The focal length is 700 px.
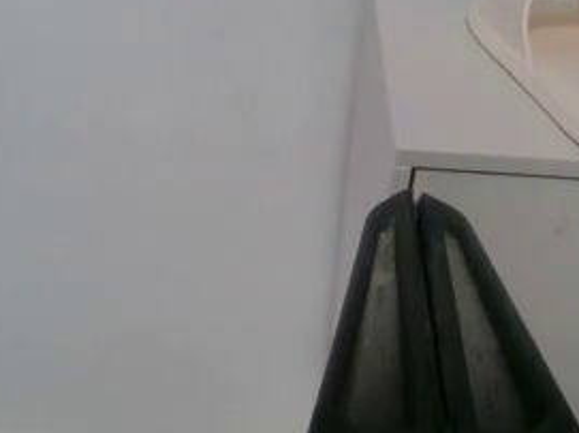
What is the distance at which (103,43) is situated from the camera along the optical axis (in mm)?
540

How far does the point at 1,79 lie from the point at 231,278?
10.20 inches

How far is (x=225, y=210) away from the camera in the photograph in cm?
62.4

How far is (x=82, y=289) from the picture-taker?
68.5 centimetres

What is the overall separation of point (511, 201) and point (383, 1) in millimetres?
182

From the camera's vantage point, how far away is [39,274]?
67.5 centimetres

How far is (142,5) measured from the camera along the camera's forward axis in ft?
1.713

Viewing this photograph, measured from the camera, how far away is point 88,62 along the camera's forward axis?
1.799ft

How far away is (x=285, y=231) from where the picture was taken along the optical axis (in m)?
0.636

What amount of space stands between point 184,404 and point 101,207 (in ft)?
0.909

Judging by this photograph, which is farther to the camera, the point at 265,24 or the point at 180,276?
the point at 180,276

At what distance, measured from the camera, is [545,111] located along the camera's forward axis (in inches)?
12.70

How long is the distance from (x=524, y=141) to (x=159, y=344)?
0.520 metres

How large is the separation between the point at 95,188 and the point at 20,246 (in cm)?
10.2

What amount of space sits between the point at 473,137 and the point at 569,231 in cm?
6.7

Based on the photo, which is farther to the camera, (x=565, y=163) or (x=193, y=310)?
(x=193, y=310)

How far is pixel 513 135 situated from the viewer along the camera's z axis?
304mm

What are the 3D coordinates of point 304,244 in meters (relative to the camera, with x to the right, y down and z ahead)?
(0.014, 0.026, 0.643)

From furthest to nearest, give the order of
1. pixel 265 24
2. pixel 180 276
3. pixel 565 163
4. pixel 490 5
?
pixel 180 276, pixel 265 24, pixel 490 5, pixel 565 163

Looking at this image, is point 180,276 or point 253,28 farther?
point 180,276

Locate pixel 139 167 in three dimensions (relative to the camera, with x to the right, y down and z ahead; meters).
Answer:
(-0.125, -0.041, 0.601)

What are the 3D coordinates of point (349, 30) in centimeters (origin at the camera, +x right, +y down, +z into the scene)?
(4.5, -13.9, 52.4)

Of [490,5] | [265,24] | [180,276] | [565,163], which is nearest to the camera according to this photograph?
[565,163]
